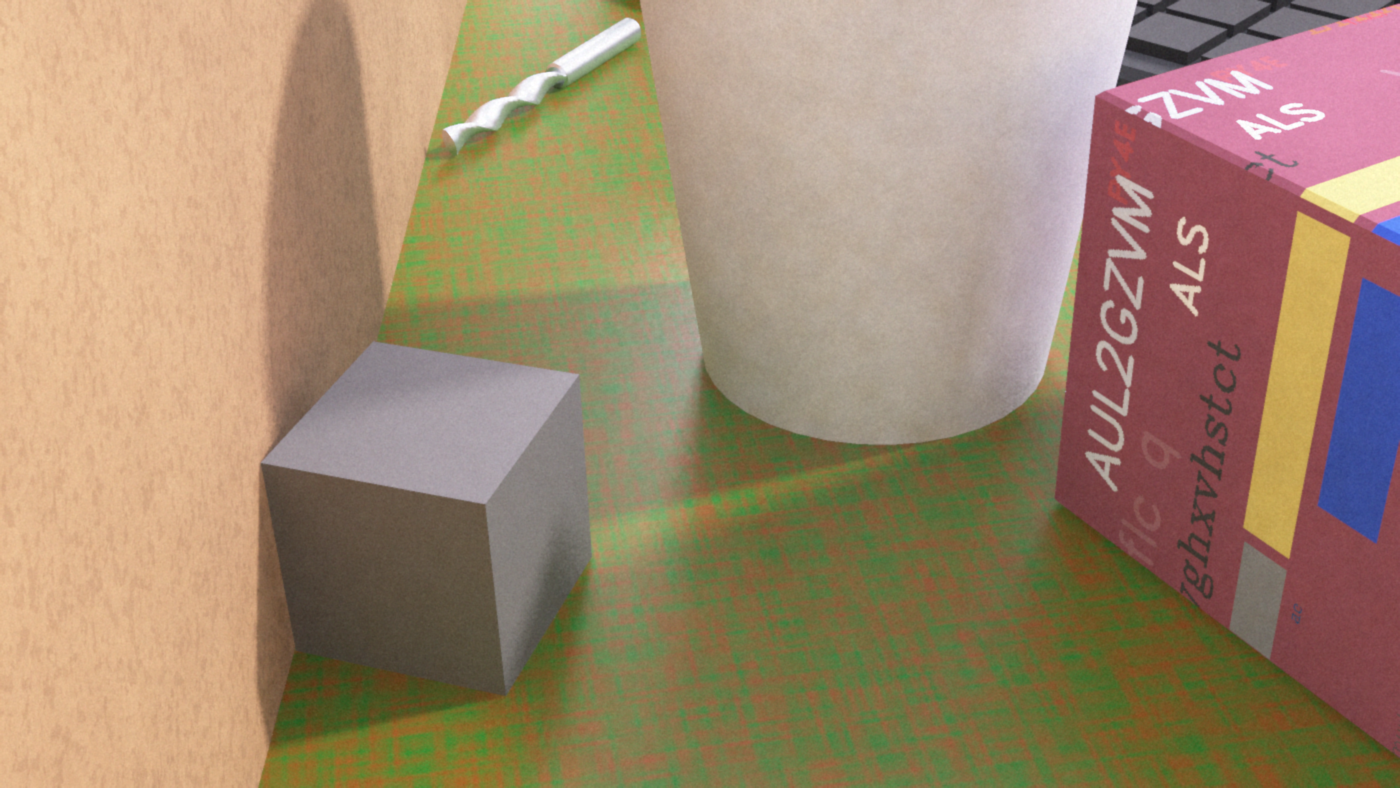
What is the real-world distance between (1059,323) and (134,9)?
0.583 feet

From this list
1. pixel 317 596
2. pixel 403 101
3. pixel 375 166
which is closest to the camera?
pixel 317 596

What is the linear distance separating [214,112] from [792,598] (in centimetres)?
10.0

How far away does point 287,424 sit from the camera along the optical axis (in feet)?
0.80

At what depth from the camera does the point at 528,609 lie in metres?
0.24

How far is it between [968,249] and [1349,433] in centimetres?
6.6

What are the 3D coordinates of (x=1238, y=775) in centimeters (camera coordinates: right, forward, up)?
(6.5, 22.0, -4.6)

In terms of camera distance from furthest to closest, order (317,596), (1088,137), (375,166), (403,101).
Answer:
1. (403,101)
2. (375,166)
3. (1088,137)
4. (317,596)

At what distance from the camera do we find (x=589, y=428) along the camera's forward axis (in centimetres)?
28.8

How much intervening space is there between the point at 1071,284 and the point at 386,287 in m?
0.12

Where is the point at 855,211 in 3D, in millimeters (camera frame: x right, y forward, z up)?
(22, 255, 26)

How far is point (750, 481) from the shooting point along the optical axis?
27.5cm

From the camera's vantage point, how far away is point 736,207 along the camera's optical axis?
26.4 cm

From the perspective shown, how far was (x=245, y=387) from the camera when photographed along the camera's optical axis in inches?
8.73

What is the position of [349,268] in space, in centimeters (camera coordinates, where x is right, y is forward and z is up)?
(-5.6, 29.0, 2.0)

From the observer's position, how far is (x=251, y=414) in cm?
22.4

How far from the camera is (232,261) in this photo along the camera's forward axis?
21.7 cm

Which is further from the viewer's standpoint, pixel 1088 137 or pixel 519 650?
pixel 1088 137

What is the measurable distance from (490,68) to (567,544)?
19.2cm

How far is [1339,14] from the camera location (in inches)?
15.09

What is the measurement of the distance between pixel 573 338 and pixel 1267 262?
0.13 meters

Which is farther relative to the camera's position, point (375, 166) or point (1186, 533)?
point (375, 166)
